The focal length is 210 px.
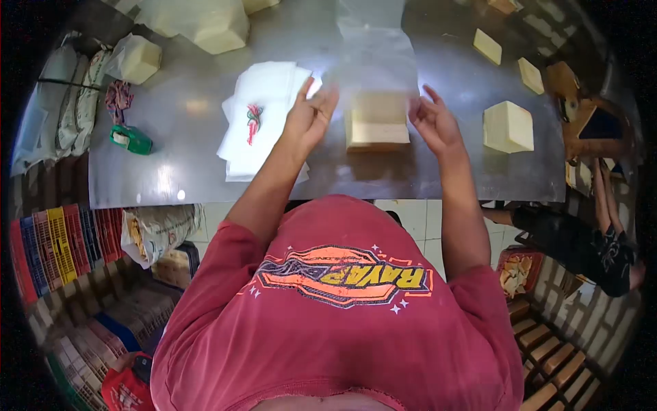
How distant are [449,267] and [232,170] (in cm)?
52.4

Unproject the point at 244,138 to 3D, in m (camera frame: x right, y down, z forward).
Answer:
(-0.216, -0.183, 0.473)

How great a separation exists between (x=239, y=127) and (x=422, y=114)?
0.428m

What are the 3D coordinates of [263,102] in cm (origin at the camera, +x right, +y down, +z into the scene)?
(-17.1, -27.5, 46.0)

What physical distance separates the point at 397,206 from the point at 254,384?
1.279m

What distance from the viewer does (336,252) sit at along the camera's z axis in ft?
0.834

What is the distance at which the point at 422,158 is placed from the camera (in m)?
0.491

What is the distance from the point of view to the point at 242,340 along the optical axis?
13.8 centimetres

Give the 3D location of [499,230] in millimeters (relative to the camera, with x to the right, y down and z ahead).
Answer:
(1349, 145, 1280)

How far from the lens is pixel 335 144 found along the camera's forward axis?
1.544ft

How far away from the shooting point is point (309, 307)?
173 mm

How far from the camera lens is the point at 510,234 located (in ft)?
4.061

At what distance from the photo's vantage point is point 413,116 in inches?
13.89

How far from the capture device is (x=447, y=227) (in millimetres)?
331

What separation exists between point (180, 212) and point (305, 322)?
50.71 inches

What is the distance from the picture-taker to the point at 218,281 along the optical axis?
0.214 metres
